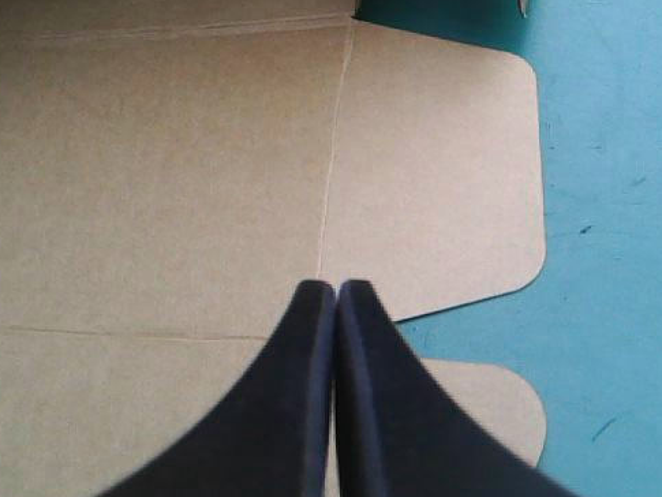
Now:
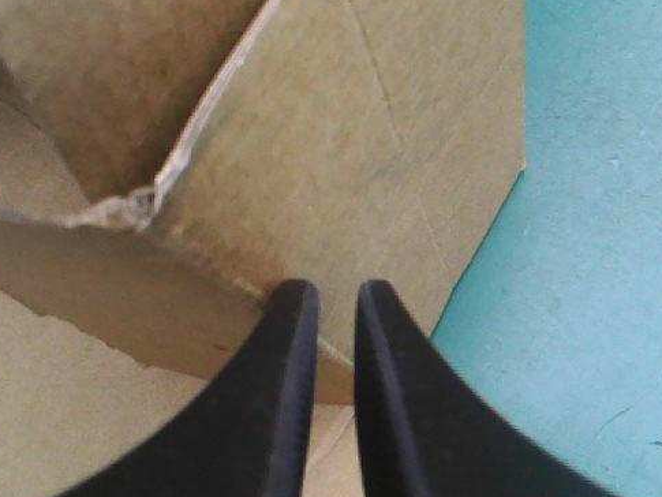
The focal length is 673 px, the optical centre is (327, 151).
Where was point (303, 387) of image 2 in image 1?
on the gripper
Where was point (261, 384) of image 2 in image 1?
on the gripper
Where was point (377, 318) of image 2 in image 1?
on the gripper
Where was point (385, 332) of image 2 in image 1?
on the gripper
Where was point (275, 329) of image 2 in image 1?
on the gripper
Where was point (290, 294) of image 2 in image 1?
on the gripper
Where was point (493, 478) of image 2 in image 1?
on the gripper
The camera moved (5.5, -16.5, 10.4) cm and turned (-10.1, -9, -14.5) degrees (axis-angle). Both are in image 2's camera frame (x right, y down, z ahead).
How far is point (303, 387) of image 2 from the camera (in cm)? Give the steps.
In image 1: it moves with the camera, so can't triangulate
Depth by eye ≈ 9.3 cm
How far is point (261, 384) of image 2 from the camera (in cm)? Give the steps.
In image 1: it moves with the camera, so can't triangulate
Depth by eye ≈ 8.3 cm
